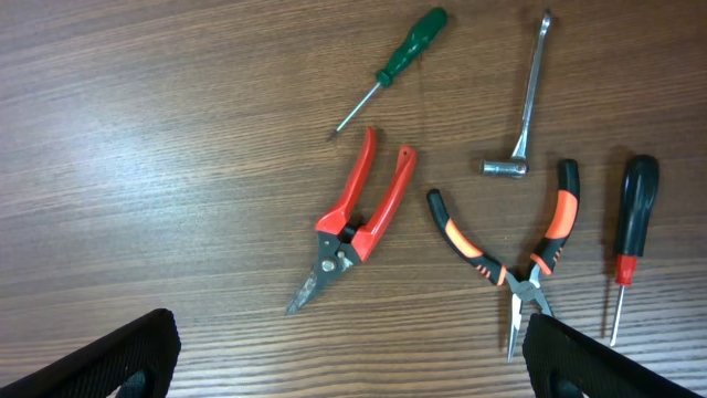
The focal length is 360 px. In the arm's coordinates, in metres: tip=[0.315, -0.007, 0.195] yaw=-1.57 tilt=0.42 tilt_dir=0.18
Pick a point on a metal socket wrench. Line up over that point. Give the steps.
Metal socket wrench: pixel (512, 167)
Where the gripper would land: (370, 238)
Offset right in the image ≈ 0.109 m
Offset up in the image ≈ 0.057 m
Image right, in the arm's axes = (cos(yaw), sin(yaw)) = (cos(-1.57), sin(-1.57)) = (0.001, -1.000)
Image up, in the arm's axes = (-sin(yaw), cos(yaw)) = (1.000, 0.001)
Move = offset right * image right + offset up * image up = 0.109 * (0.001, -1.000) + 0.057 * (1.000, 0.001) = (0.057, -0.109) m
New position = tip + move = (0.315, -0.007) + (0.057, -0.109) = (0.372, -0.116) m
Distance to move = sqrt(0.057^2 + (-0.109)^2) = 0.123 m
Lined up before moving (within 0.02 m)? 0.123 >= 0.02, so no
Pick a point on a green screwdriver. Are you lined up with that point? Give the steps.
Green screwdriver: pixel (431, 23)
Where the gripper would land: (370, 238)
Offset right in the image ≈ 0.046 m
Offset up in the image ≈ 0.169 m
Image right, in the arm's axes = (cos(yaw), sin(yaw)) = (cos(-1.57), sin(-1.57)) = (0.001, -1.000)
Image up, in the arm's axes = (-sin(yaw), cos(yaw)) = (1.000, 0.001)
Move = offset right * image right + offset up * image up = 0.046 * (0.001, -1.000) + 0.169 * (1.000, 0.001) = (0.169, -0.046) m
New position = tip + move = (0.315, -0.007) + (0.169, -0.046) = (0.484, -0.053) m
Distance to move = sqrt(0.169^2 + (-0.046)^2) = 0.175 m
Lined up (within 0.02 m)? 0.175 >= 0.02, so no
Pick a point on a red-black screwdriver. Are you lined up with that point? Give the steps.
Red-black screwdriver: pixel (639, 189)
Where the gripper would land: (370, 238)
Offset right in the image ≈ 0.198 m
Offset up in the image ≈ 0.041 m
Image right, in the arm's axes = (cos(yaw), sin(yaw)) = (cos(-1.57), sin(-1.57)) = (0.001, -1.000)
Image up, in the arm's axes = (-sin(yaw), cos(yaw)) = (1.000, 0.001)
Move = offset right * image right + offset up * image up = 0.198 * (0.001, -1.000) + 0.041 * (1.000, 0.001) = (0.041, -0.198) m
New position = tip + move = (0.315, -0.007) + (0.041, -0.198) = (0.356, -0.205) m
Distance to move = sqrt(0.041^2 + (-0.198)^2) = 0.202 m
Lined up (within 0.02 m)? 0.202 >= 0.02, so no
